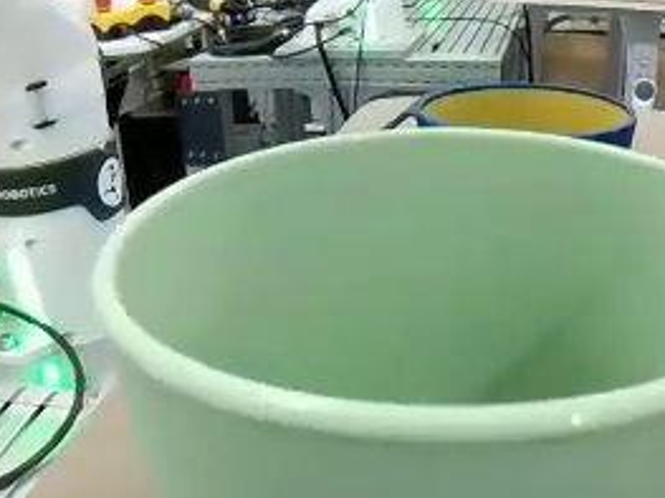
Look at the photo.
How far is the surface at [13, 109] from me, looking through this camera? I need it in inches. 24.3 in
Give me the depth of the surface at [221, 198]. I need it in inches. 4.7 in
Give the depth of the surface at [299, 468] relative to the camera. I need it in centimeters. 7.4 cm
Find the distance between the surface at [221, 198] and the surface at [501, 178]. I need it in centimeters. 4.0 cm
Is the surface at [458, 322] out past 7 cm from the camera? Yes
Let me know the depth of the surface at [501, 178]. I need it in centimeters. 12.8 cm
